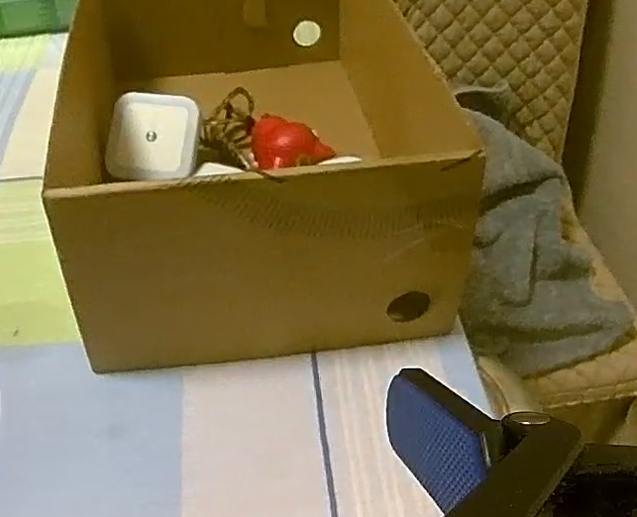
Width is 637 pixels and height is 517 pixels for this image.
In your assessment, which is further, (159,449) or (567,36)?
(567,36)

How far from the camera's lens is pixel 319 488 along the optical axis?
0.361m

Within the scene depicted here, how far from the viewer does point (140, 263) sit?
1.163 feet

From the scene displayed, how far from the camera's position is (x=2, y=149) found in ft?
1.872

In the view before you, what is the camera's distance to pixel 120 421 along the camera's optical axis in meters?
0.386

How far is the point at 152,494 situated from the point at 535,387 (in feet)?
1.904

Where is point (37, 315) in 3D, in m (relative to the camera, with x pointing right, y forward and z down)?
(-0.174, 0.440, 0.037)

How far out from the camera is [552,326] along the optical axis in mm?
834

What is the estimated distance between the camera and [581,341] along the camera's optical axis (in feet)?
2.744

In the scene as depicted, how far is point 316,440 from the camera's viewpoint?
15.06 inches

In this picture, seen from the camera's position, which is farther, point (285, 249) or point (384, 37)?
point (384, 37)

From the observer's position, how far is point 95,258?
0.347 m

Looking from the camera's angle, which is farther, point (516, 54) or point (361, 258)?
point (516, 54)

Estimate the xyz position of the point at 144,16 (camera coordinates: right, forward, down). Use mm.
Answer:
(-146, 599, -207)

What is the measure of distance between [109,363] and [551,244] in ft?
2.076

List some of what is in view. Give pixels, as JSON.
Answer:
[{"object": "dark tangled cord", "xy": [231, 116]}]

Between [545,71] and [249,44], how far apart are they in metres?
0.525

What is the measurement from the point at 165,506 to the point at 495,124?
703 millimetres
